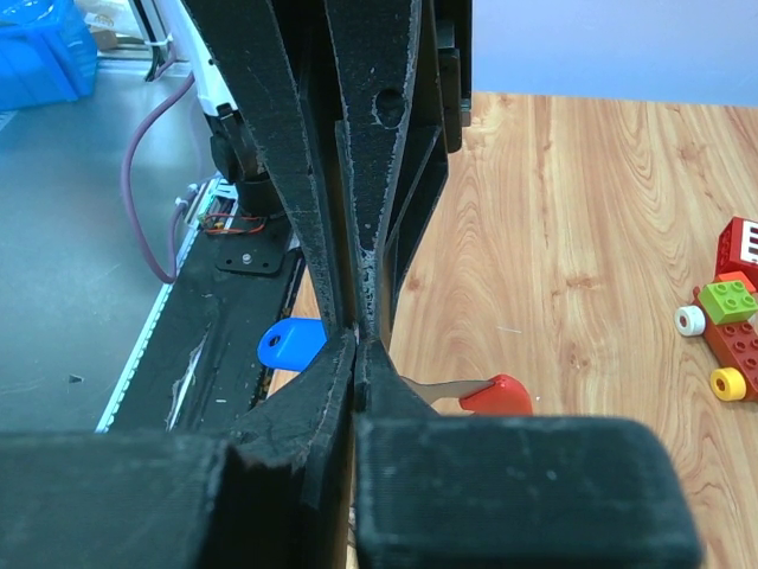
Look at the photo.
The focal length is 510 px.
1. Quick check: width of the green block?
4.0 centimetres
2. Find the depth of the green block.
43.5 centimetres
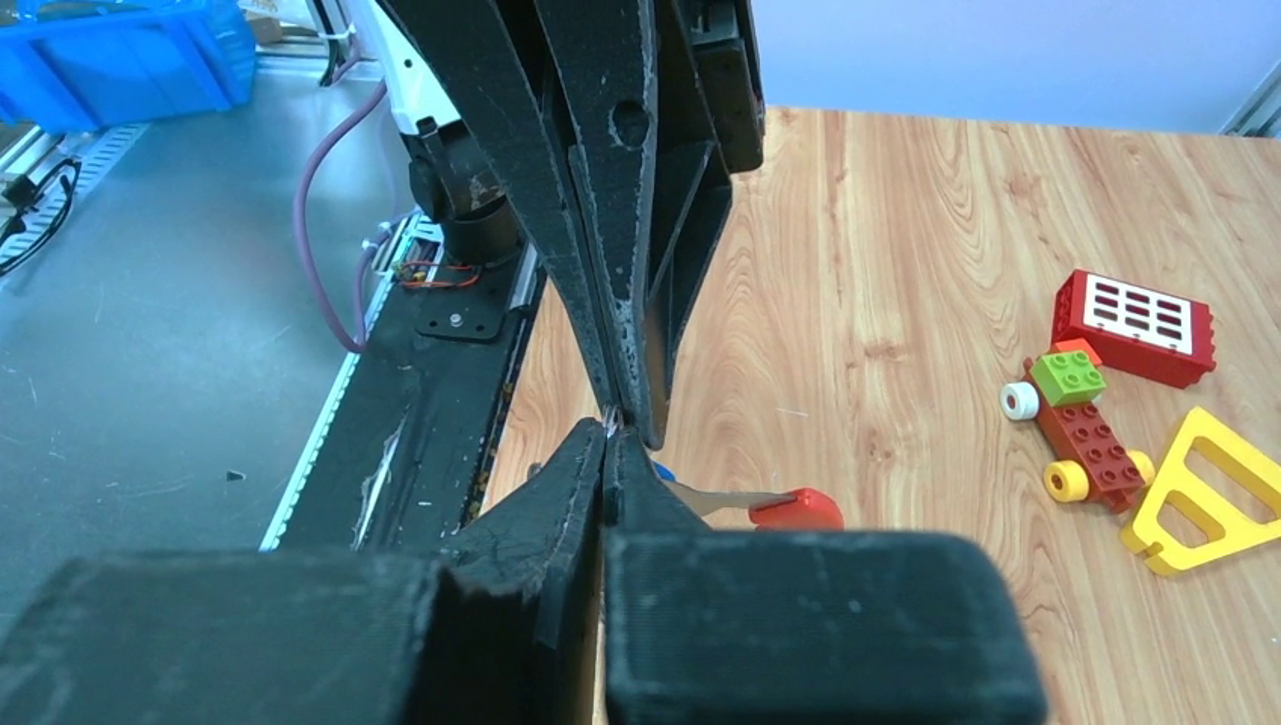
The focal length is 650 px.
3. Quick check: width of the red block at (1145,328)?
6.8 centimetres
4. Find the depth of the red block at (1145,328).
48.5 centimetres
